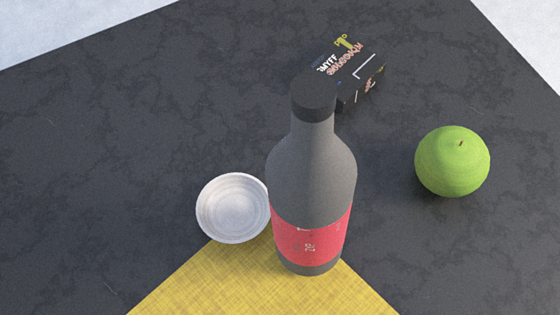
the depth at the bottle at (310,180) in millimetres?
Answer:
398
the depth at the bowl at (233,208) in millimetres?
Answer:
621
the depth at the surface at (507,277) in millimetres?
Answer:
577
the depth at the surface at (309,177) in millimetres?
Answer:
397
